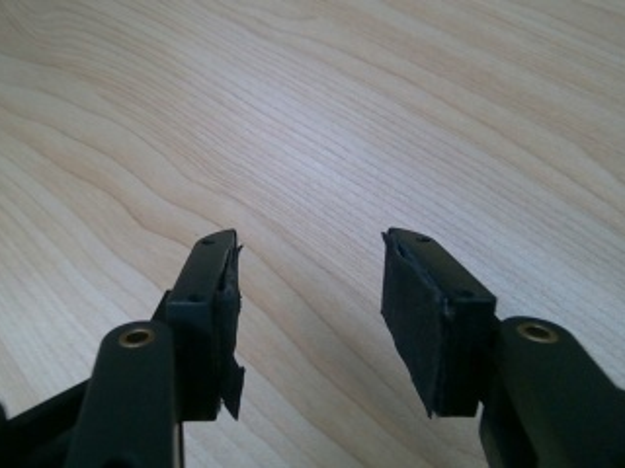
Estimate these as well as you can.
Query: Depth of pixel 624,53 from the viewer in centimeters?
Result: ~18.1 centimetres.
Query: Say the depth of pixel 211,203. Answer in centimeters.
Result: ~17.1 centimetres.
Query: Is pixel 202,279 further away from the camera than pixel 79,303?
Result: No.
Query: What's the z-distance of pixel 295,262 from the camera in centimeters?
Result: ~15.8 centimetres.
